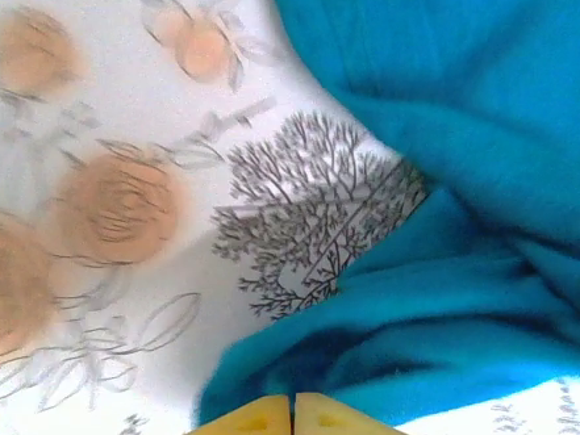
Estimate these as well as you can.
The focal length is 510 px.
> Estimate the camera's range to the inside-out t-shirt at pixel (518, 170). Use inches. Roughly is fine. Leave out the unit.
5
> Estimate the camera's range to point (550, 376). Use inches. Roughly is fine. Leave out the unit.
5
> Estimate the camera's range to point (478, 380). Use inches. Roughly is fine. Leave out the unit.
5
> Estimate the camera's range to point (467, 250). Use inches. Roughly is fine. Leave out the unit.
5
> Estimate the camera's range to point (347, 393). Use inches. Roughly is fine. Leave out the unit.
5
